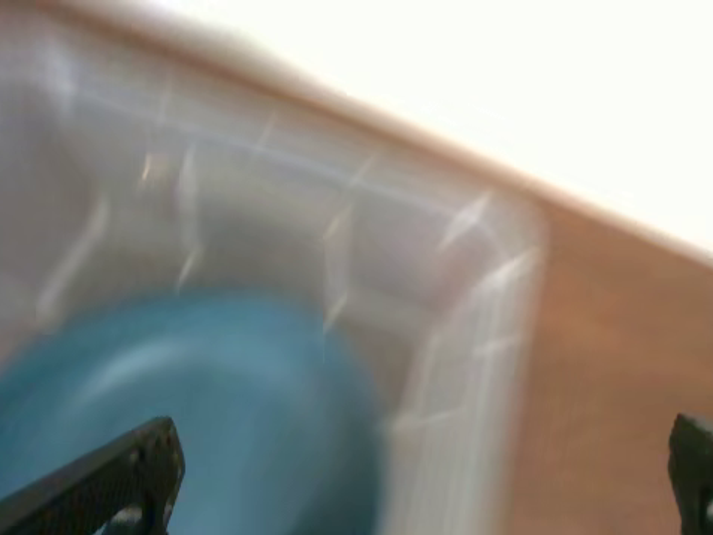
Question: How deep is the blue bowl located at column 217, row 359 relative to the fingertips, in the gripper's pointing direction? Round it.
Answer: Approximately 20 cm.

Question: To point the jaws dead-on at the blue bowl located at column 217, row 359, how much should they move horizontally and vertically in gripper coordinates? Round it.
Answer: 14 cm to the left and 13 cm down.

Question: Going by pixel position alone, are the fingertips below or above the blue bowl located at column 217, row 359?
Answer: Below.

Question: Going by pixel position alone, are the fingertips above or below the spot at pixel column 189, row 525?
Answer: Above.

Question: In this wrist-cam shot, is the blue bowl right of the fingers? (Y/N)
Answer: N.

